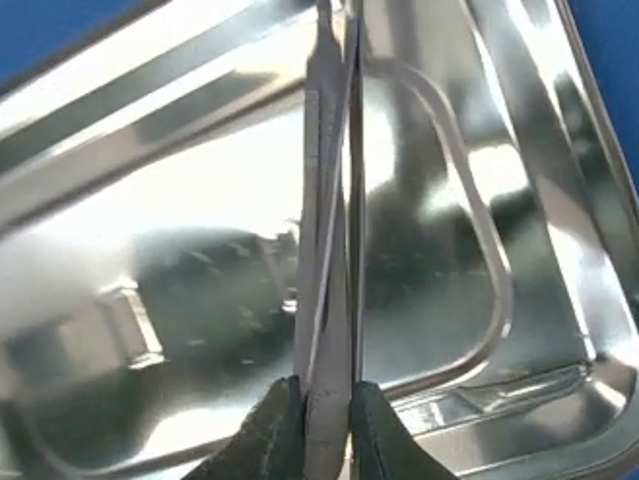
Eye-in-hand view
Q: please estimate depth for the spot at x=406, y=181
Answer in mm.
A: 208 mm
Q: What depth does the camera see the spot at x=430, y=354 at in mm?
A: 211 mm
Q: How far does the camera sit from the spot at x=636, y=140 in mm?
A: 188 mm
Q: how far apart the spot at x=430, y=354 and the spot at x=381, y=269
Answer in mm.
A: 27 mm
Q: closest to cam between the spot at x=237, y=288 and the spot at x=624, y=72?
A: the spot at x=624, y=72
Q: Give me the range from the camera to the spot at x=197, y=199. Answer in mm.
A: 228 mm
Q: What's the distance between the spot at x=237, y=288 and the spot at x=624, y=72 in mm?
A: 119 mm
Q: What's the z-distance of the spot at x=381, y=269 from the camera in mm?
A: 212 mm
